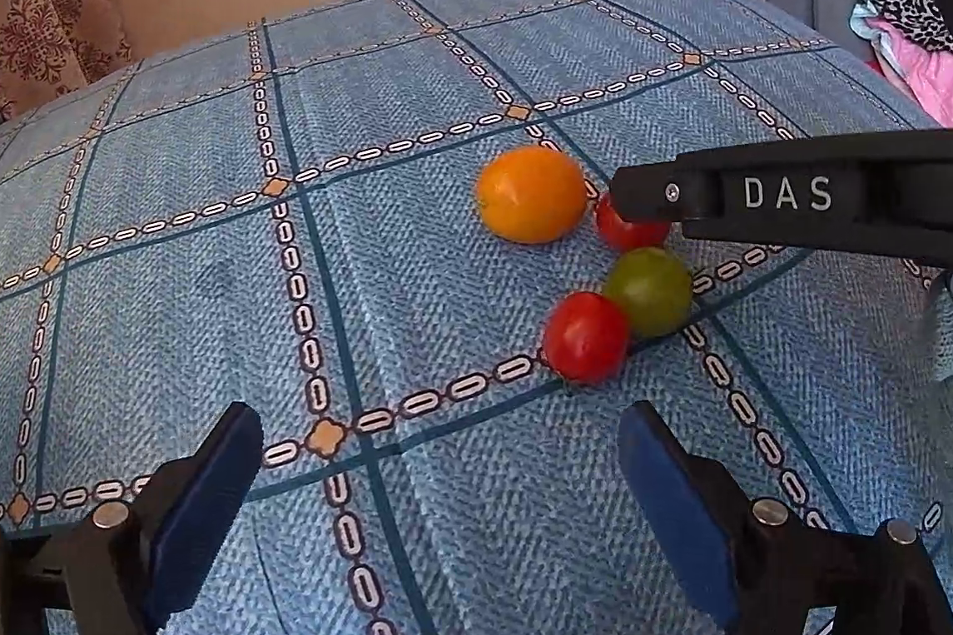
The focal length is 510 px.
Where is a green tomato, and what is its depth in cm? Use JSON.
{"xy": [647, 285], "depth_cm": 15.0}
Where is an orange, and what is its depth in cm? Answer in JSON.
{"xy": [532, 190], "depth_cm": 17.9}
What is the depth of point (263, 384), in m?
0.165
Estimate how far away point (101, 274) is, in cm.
20.2
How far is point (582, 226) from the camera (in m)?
0.199
